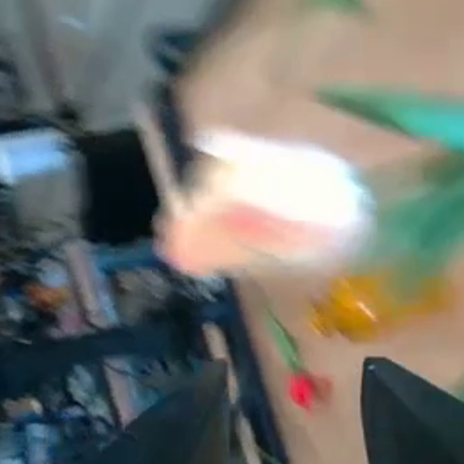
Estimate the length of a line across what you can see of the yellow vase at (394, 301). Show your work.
Real size ≈ 13.2 cm
Edges: (312, 315), (449, 292)
Size in the image = √((449 − 312)² + (315 − 292)²) = 139 px
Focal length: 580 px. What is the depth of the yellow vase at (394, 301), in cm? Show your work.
Depth = focal length × real size ÷ size in the image = 580 × 13.2 ÷ 139 = 55.1 cm
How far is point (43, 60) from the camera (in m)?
5.074
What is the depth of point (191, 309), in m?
0.946
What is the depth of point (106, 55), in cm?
363.1
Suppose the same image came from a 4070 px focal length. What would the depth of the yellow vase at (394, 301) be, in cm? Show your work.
Depth = focal length × real size ÷ size in the image = 4070 × 13.2 ÷ 139 = 386.5 cm
